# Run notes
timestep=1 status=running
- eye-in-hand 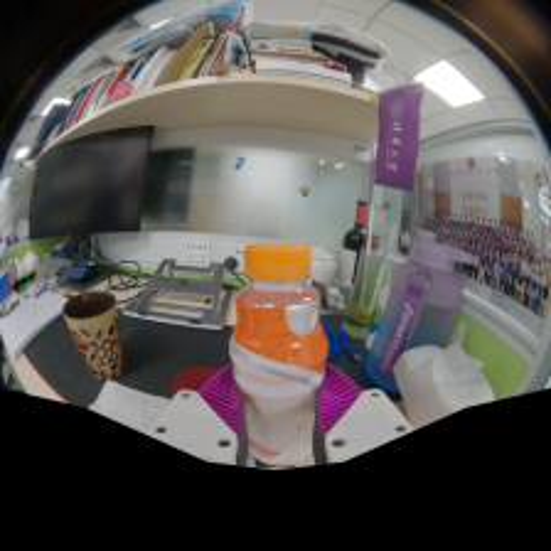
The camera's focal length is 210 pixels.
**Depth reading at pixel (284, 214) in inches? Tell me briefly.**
Maybe 23.2 inches.

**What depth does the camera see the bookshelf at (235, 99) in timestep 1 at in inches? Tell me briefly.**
Depth: 13.3 inches.

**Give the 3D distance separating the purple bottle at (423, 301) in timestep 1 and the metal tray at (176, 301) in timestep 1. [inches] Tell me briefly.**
Roughly 19.1 inches in a straight line.

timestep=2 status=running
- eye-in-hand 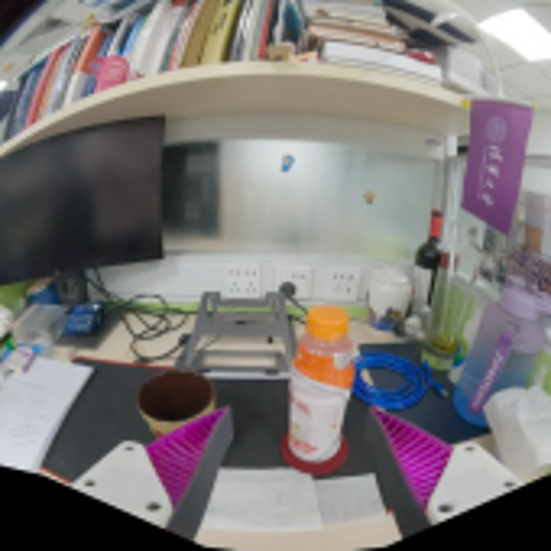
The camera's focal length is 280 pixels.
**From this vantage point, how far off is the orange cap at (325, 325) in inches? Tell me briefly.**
Maybe 9.4 inches.

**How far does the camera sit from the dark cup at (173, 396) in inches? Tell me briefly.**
That's 12.1 inches.

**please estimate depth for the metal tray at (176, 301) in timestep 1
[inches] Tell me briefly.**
It's about 18.3 inches away.

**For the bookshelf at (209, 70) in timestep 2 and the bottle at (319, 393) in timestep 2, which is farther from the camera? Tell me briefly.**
The bookshelf, by depth.

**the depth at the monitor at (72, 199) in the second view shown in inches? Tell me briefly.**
18.7 inches or so.

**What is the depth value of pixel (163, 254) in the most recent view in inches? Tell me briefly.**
I'd estimate 23.4 inches.

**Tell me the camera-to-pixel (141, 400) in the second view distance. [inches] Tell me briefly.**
About 10.2 inches.

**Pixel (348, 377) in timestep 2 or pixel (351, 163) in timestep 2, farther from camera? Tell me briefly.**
The farther one is pixel (351, 163) in timestep 2.

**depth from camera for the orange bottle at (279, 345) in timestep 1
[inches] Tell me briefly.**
Somewhere near 3.7 inches.

